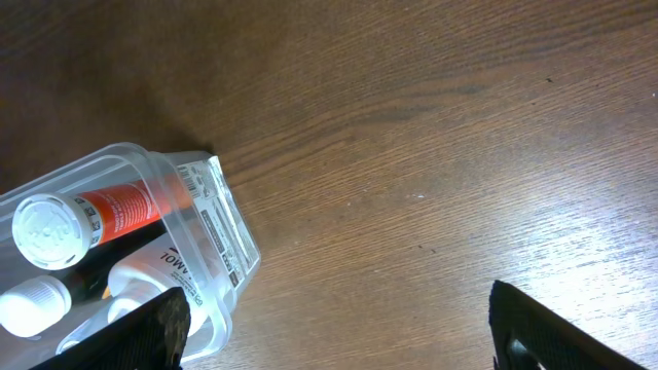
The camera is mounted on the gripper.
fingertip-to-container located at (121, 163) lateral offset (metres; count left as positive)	+0.11
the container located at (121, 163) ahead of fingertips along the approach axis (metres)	0.09
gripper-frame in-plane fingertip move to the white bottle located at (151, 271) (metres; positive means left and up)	(+0.10, -0.06)
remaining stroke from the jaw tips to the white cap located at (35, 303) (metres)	0.07
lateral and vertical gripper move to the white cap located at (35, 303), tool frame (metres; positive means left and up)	(+0.16, -0.07)
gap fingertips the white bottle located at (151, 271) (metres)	0.14
